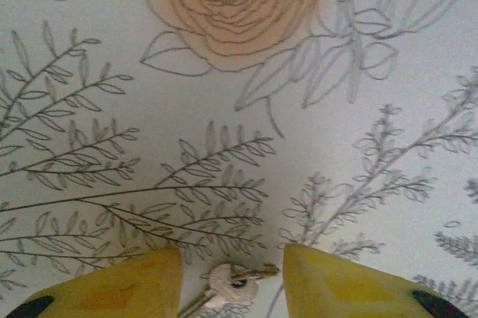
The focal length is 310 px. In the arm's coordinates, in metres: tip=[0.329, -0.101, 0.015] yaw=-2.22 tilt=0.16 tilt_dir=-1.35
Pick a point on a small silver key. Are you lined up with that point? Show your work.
Small silver key: at (227, 289)
Going straight down, the gripper lands at: (232, 261)
Gap right in the picture: about -0.002 m
Gap up in the picture: about -0.011 m
Picture right, in the arm's axes = (cos(yaw), sin(yaw)) = (cos(-2.22), sin(-2.22)) = (-0.605, -0.797)
Picture up, in the arm's axes = (-sin(yaw), cos(yaw)) = (0.797, -0.605)
Move = gap right * picture right + gap up * picture up = -0.002 * (-0.605, -0.797) + (-0.011) * (0.797, -0.605) = (-0.008, 0.008) m
Goal = tip + move = (0.329, -0.101) + (-0.008, 0.008) = (0.321, -0.093) m
Length of the move = sqrt((-0.008)^2 + 0.008^2) = 0.011 m
Lined up (within 0.02 m)? 0.011 < 0.02, so yes
